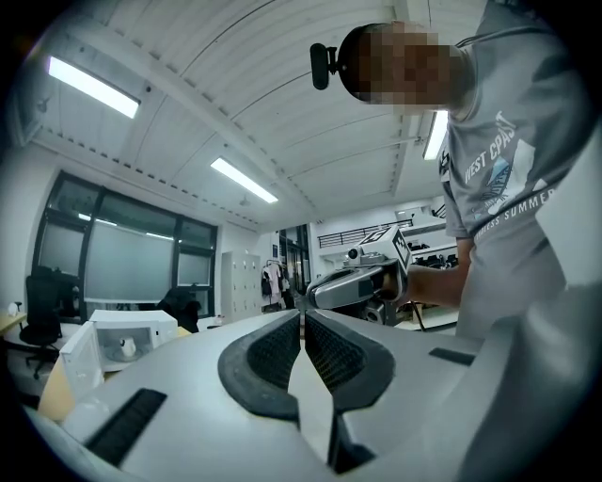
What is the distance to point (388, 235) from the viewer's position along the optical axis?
0.20 metres

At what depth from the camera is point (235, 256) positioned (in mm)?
2964

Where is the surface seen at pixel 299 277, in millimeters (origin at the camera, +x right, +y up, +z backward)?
(-98, -1449, -5540)

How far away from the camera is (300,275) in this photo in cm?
560.9

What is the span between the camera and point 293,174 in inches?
89.85

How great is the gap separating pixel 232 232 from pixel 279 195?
1.67 metres

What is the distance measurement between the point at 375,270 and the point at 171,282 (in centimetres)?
347.5

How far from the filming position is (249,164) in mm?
1988

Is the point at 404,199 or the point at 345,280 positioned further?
the point at 404,199

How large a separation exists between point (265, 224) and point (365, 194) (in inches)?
115.94

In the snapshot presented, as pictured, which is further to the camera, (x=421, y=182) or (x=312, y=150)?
(x=421, y=182)

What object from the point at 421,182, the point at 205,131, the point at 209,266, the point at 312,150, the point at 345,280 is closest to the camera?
the point at 345,280

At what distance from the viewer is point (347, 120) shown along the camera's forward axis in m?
1.36

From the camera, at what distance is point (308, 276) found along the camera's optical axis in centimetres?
592.4

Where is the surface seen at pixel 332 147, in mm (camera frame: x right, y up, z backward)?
(434, 1338, -1792)

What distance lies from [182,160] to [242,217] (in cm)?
229.2

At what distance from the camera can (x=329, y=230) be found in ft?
18.91

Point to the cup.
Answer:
(126, 347)
